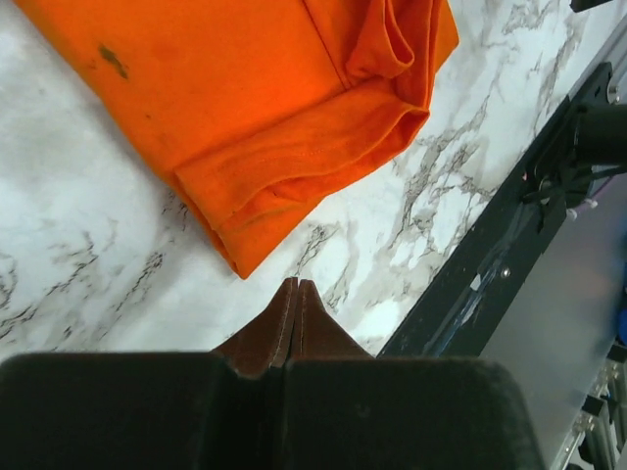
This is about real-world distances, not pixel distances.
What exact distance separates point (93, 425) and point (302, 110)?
7.51 inches

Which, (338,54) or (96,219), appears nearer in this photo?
(96,219)

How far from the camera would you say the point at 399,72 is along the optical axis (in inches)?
7.50

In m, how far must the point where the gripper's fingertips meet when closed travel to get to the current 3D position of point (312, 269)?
0.09

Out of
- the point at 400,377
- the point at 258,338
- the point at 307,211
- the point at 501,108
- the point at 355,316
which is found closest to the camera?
the point at 400,377

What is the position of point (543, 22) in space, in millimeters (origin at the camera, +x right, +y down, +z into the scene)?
(207, -198, 345)

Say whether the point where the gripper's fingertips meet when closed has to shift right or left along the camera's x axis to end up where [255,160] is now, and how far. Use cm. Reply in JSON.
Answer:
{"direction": "left", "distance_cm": 2.1}

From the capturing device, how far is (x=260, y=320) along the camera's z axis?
0.10m

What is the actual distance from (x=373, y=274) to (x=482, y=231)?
140 millimetres

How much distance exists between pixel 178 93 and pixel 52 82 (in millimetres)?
45

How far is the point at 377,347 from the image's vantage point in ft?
0.94

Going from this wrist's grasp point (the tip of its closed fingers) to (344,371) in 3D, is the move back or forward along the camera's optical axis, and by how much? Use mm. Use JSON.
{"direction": "back", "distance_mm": 116}

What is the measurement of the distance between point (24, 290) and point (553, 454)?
2.390 feet

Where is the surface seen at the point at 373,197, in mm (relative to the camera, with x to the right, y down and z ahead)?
(38, -28, 255)

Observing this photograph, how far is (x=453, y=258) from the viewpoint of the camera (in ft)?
1.07

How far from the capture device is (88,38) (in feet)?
0.46

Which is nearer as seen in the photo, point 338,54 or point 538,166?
point 338,54

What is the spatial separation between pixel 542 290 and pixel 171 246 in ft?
1.42

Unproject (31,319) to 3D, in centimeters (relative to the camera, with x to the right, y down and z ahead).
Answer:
(-11.4, 3.2, 15.2)

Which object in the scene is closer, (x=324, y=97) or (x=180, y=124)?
(x=180, y=124)

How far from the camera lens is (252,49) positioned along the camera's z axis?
17.9 cm

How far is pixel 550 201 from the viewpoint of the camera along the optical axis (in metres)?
0.41

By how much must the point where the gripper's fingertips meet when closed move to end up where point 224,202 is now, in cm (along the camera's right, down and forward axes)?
(-3.3, -3.5, 1.6)

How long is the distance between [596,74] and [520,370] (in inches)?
13.81

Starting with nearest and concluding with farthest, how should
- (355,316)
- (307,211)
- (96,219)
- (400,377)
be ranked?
1. (400,377)
2. (96,219)
3. (307,211)
4. (355,316)

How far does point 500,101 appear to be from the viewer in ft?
1.07

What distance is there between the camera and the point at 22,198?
143 mm
